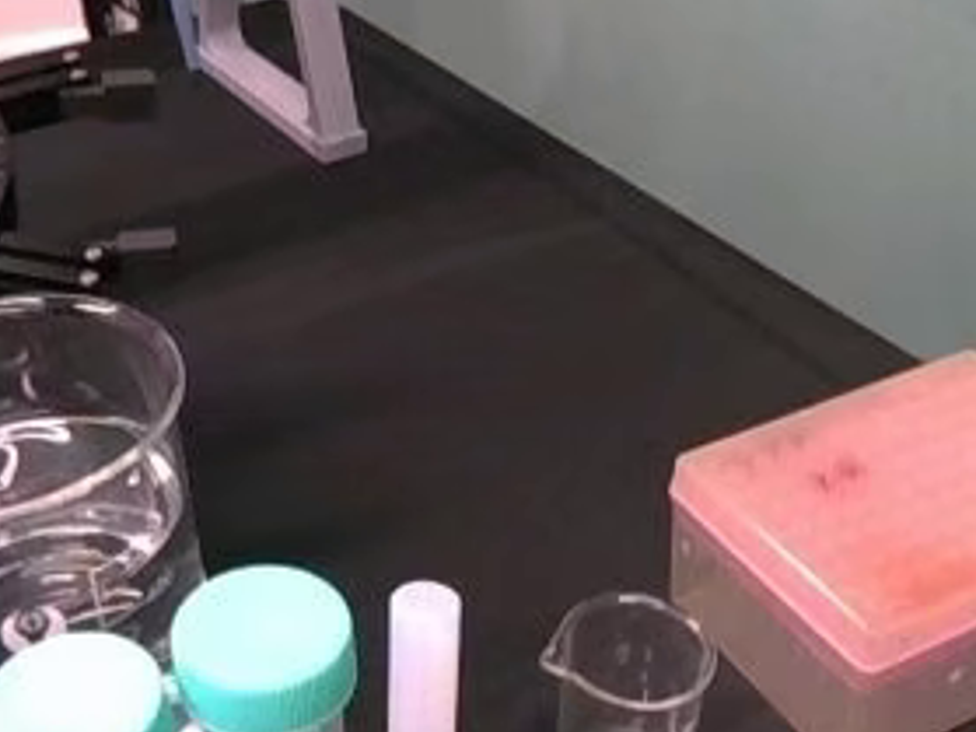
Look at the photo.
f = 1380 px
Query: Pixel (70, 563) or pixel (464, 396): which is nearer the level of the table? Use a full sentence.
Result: The one that's lower is pixel (464, 396).
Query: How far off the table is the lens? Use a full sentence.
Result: The lens's height over the table is 30.7 cm.
